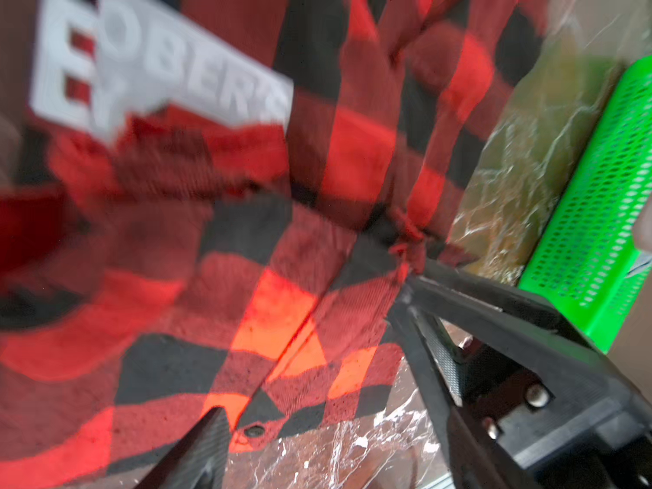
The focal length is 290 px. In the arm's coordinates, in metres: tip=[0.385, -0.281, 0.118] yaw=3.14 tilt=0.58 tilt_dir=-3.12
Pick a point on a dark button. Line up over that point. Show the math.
Dark button: pixel (254, 431)
Going straight down, the gripper lands at: (271, 331)
Offset right in the image ≈ -0.011 m
Offset up in the image ≈ -0.083 m
Image right, in the arm's axes = (cos(yaw), sin(yaw)) = (cos(3.14), sin(3.14)) = (-1.000, 0.002)
Image up, in the arm's axes = (-sin(yaw), cos(yaw)) = (-0.002, -1.000)
Move = offset right · image right + offset up · image up = -0.011 · (-1.000, 0.002) + (-0.083) · (-0.002, -1.000) = (0.011, 0.083) m
Goal = tip + move = (0.385, -0.281) + (0.011, 0.083) = (0.396, -0.198) m
Length of the move = √(0.011² + 0.083²) = 0.084 m
Lined up before moving (within 0.02 m)? 0.084 ≥ 0.02, so no
